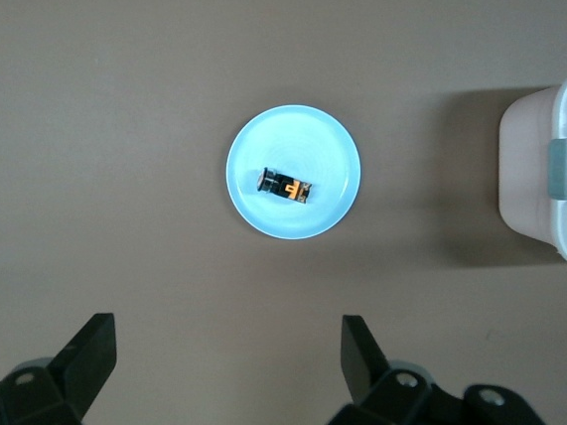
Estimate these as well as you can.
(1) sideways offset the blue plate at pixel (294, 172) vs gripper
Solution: 6.9 centimetres to the right
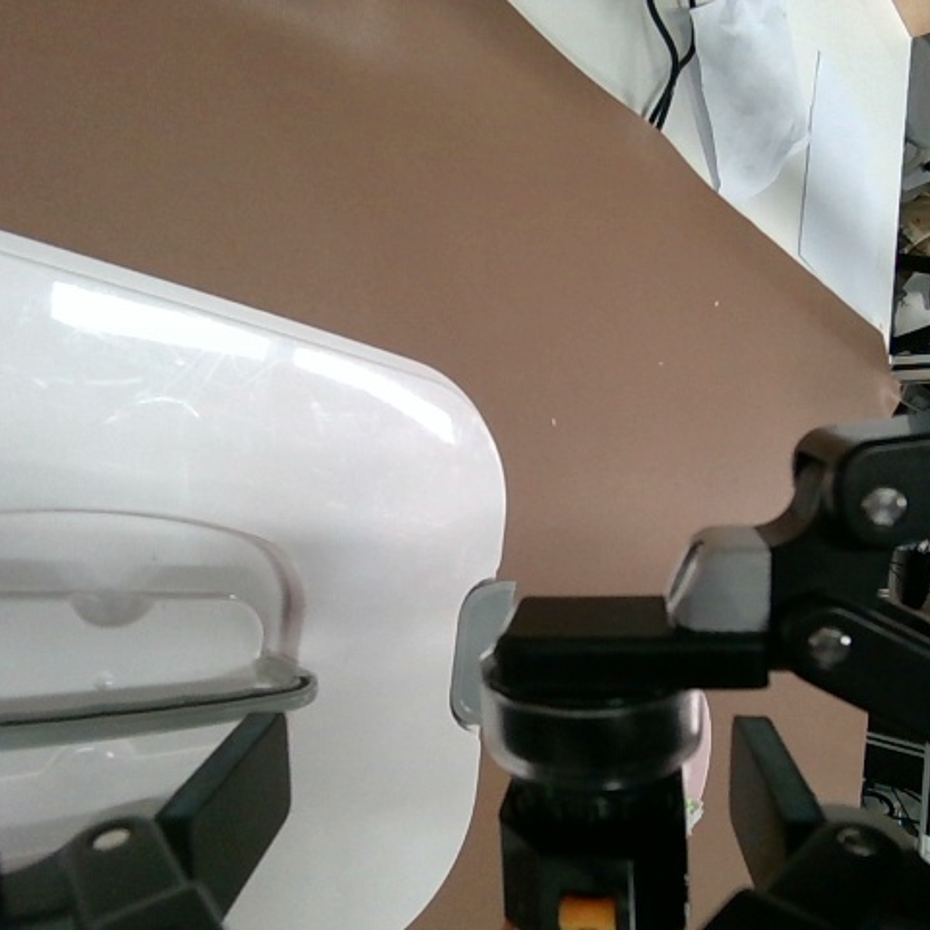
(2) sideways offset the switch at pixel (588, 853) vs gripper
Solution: 1.7 centimetres to the right
